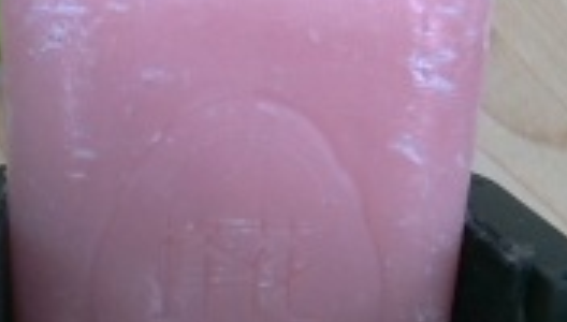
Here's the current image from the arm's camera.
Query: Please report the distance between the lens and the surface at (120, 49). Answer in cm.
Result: 6.9 centimetres.
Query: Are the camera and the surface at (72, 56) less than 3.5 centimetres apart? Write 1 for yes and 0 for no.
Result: 0
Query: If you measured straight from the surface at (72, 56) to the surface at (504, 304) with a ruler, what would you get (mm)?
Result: 53 millimetres.
